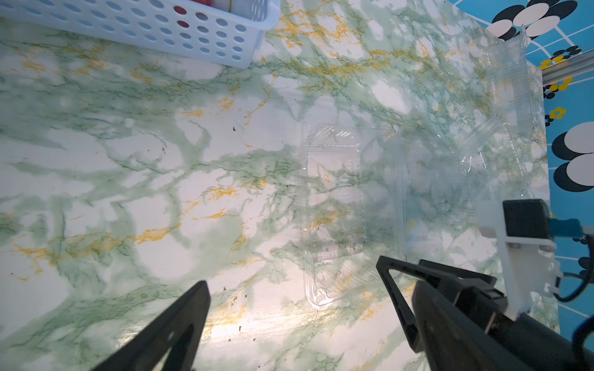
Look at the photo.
[request] How much should the hand move in the plane at right angles to the fingers to point right at the basket at (x=188, y=28)?
A) 10 cm left; 11 cm up
B) 10 cm right; 11 cm down
C) 10 cm left; 11 cm down
D) 10 cm right; 11 cm up
[reply] A
[request] i need the depth for the basket at (x=188, y=28)
A) 10 cm
B) 18 cm
C) 6 cm
[reply] B
[request] Teleop check — nudging the hand 10 cm forward, would it still be short of the container at (x=353, y=179)?
A) Yes
B) No
[reply] A
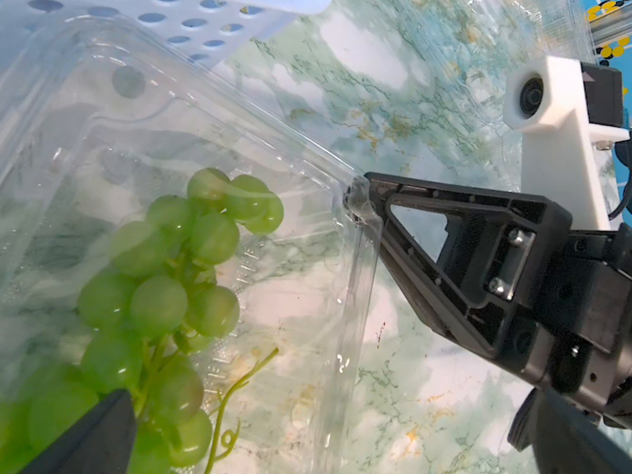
[request] How much should the hand move in the plane at right angles to the fingers to point right at the container at (x=96, y=128)?
A) 10 cm right; 3 cm up
B) 10 cm left; 3 cm up
C) 10 cm left; 3 cm down
D) 10 cm right; 3 cm down
[reply] B
[request] i need the depth for the container at (x=96, y=128)
A) 8 cm
B) 4 cm
C) 17 cm
D) 2 cm
[reply] C
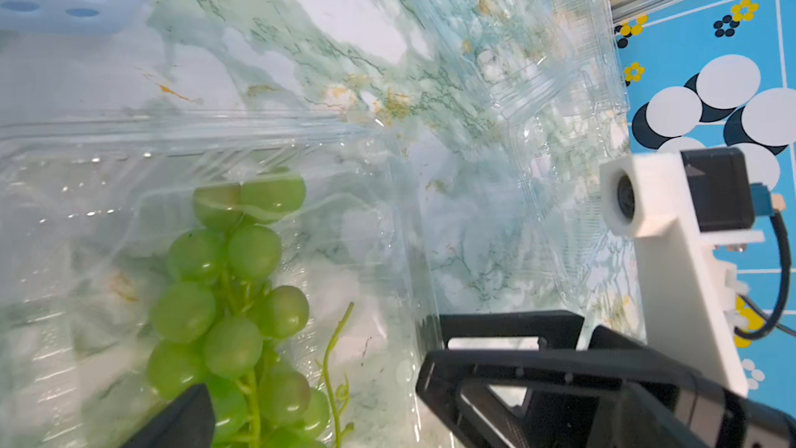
[request] How much should the hand move in the plane at right angles to the fingers to point right at the container at (x=51, y=212)?
A) 12 cm right; 2 cm up
B) 12 cm left; 2 cm up
[reply] B
[request] i need the depth for the container at (x=51, y=212)
A) 28 cm
B) 14 cm
C) 59 cm
[reply] B
